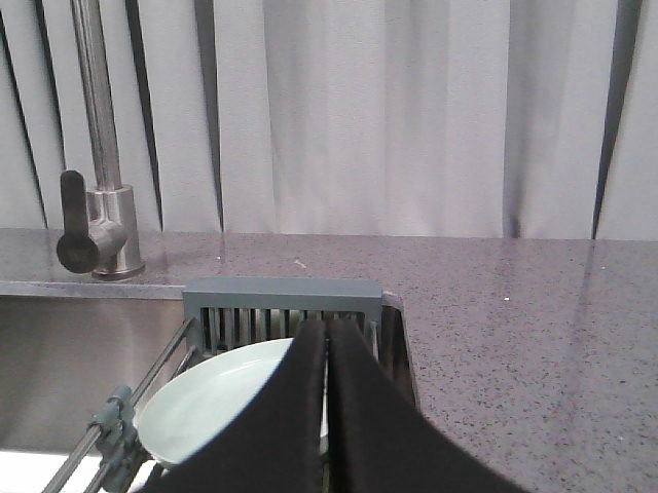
depth to the surface at <171, 29> ... 0.594 metres.
true distance the surface at <565, 205> to the surface at <256, 163> ... 0.384 metres.
range the surface at <392, 230> to the surface at <546, 355> ... 0.294 metres.
lens-to-surface at <565, 205> distance ... 0.629 metres.
camera depth of the surface at <256, 163> ... 0.622 metres.
